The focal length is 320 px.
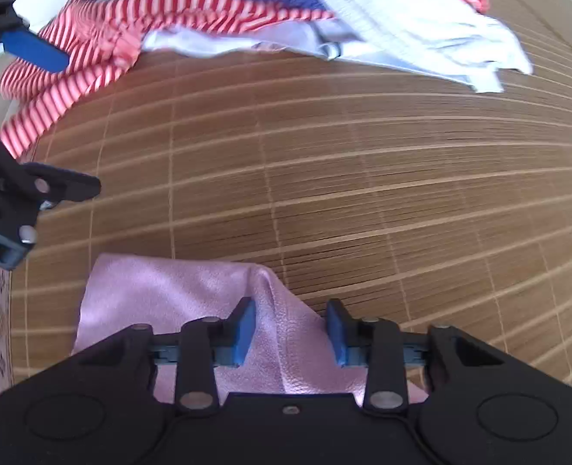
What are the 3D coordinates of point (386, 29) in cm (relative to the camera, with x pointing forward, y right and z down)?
(22.9, 8.7, -17.6)

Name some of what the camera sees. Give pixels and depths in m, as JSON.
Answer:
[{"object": "pink sweater", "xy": [153, 293], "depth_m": 0.155}]

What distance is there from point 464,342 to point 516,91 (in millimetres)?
304

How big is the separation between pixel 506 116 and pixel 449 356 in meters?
0.26

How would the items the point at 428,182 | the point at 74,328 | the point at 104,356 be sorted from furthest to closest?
the point at 428,182
the point at 74,328
the point at 104,356

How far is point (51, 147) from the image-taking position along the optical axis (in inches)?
7.54

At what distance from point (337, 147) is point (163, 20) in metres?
0.19

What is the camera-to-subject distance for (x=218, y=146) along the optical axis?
0.625 ft

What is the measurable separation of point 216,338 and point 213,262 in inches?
2.87

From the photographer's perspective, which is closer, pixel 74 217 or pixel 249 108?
pixel 74 217

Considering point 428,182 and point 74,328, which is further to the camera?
point 428,182

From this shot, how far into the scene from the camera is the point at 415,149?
0.20 metres

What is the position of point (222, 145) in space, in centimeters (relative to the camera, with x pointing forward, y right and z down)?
(19.1, -3.9, -5.3)

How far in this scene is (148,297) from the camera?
0.503 feet

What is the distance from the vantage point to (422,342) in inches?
3.25

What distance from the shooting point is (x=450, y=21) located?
22.5 cm

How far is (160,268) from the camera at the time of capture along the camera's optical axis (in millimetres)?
159

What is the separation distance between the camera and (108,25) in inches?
8.40
